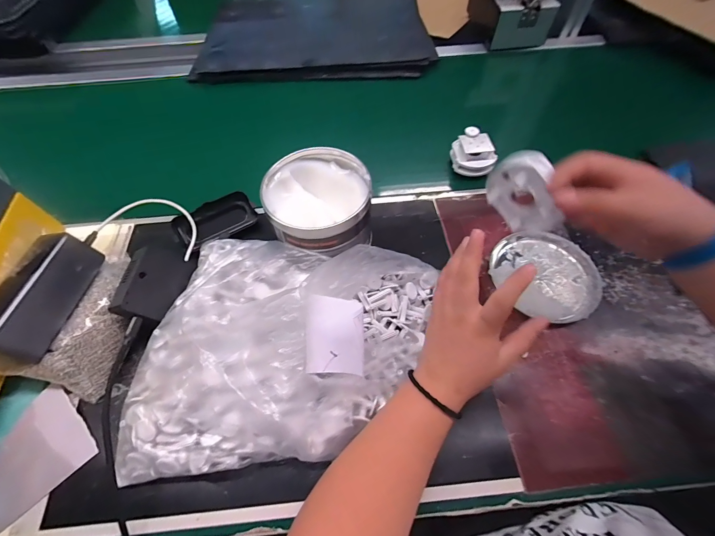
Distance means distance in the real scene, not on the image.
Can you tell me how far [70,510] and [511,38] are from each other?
100.9cm

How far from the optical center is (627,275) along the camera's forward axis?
0.402 metres

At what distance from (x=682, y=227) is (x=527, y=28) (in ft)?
2.134

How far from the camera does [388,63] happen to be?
2.168 ft

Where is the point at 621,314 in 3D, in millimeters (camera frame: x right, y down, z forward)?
(318, 56, 388)

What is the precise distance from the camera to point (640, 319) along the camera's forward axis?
38.5 cm

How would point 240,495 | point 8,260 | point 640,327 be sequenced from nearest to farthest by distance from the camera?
point 240,495 → point 8,260 → point 640,327

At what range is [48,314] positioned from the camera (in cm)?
33.0

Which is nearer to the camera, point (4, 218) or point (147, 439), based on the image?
point (147, 439)

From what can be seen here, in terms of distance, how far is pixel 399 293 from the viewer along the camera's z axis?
1.317ft

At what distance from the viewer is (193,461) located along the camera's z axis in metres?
0.293

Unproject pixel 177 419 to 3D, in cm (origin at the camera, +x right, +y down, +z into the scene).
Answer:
(-16.4, 13.8, 29.4)

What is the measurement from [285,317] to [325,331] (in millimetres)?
55

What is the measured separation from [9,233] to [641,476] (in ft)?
2.272

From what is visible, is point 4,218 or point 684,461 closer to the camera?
point 684,461

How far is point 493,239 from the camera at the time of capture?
44.8 cm

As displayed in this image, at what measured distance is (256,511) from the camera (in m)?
0.306

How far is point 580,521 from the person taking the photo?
258 mm

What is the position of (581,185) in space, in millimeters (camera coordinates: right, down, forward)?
(185, -69, 266)

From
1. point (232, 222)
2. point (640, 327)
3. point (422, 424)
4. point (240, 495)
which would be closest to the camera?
point (422, 424)

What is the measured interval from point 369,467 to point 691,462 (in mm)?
309

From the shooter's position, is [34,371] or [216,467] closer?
[216,467]

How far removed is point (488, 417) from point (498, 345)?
0.330 ft
